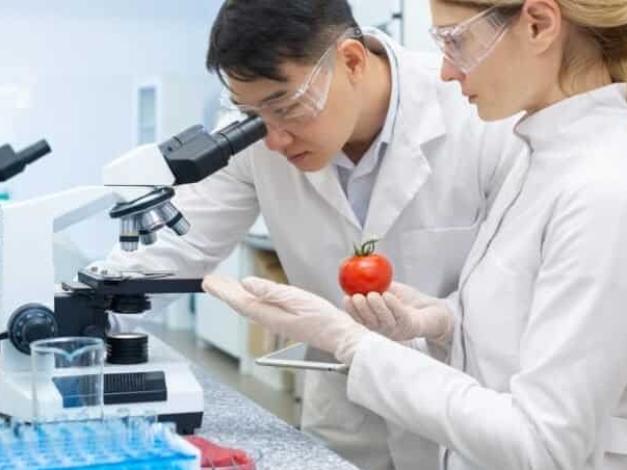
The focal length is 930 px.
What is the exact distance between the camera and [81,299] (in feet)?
4.49

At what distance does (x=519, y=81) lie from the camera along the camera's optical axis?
4.11ft

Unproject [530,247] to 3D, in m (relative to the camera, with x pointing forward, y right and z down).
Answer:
(1.19, 0.27, 0.02)

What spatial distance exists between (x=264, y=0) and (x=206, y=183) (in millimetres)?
535

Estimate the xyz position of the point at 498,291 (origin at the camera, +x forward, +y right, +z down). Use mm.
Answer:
(1226, 240, 73)

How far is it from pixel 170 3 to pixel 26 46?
1403 mm

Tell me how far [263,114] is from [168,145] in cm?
31

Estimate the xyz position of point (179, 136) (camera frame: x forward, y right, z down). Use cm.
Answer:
(128, -19, -14)

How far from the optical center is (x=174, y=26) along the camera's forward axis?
886cm

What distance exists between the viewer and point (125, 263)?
171cm

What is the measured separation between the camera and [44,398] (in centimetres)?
125

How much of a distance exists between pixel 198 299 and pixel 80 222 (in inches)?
221

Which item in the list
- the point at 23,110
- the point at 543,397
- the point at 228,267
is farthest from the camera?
the point at 23,110

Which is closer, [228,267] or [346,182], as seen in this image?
[346,182]

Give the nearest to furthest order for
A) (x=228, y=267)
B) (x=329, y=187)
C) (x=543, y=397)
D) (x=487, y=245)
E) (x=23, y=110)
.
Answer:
1. (x=543, y=397)
2. (x=487, y=245)
3. (x=329, y=187)
4. (x=228, y=267)
5. (x=23, y=110)

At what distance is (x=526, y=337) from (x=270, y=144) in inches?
25.0

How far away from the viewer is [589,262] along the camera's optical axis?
107 cm

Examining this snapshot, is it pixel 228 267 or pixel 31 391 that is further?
pixel 228 267

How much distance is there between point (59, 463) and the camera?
970 millimetres

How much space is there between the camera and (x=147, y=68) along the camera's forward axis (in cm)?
884

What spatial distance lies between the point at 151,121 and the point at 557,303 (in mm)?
7474

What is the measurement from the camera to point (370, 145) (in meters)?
1.76

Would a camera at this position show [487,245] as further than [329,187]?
No
